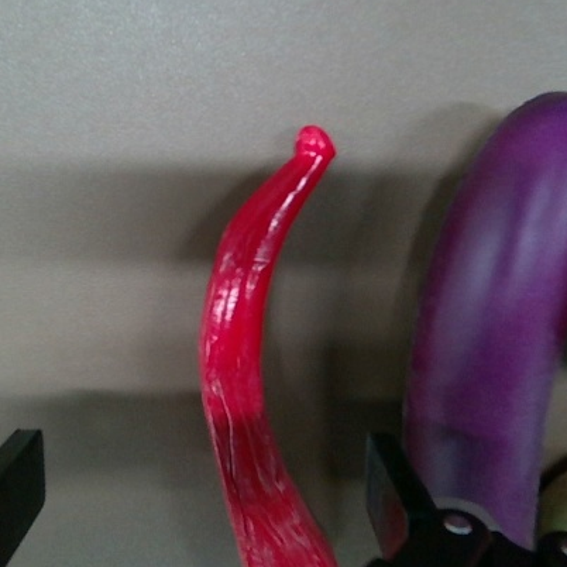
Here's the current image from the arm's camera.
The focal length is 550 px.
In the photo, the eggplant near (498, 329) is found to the right of the gripper.
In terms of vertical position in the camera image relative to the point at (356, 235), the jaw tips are further down.
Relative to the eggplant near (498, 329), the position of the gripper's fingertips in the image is lower.
